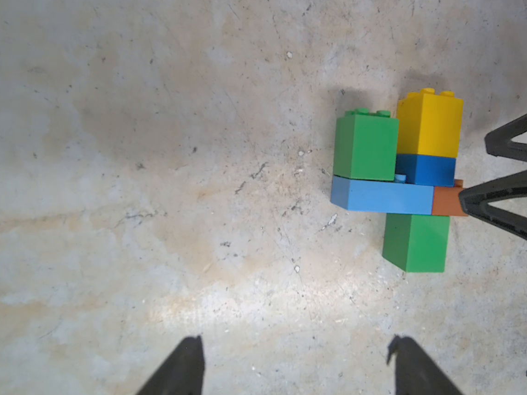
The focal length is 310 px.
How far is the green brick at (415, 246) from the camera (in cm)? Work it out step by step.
Physical size ≈ 3.6 cm
Opposite edges: (413, 272), (418, 215)
Size in the image = √((418 − 413)² + (272 − 215)²) = 57 px
Distance from the camera = focal length × physical size / size in the image = 310 × 3.6 / 57 = 19.6 cm
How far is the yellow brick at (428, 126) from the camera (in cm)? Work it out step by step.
Physical size ≈ 4.1 cm
Opposite edges: (426, 154), (431, 88)
Size in the image = √((431 − 426)² + (154 − 88)²) = 66 px
Distance from the camera = focal length × physical size / size in the image = 310 × 4.1 / 66 = 19.3 cm
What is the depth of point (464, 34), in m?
0.245
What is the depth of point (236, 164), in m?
0.209
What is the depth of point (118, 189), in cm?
19.3
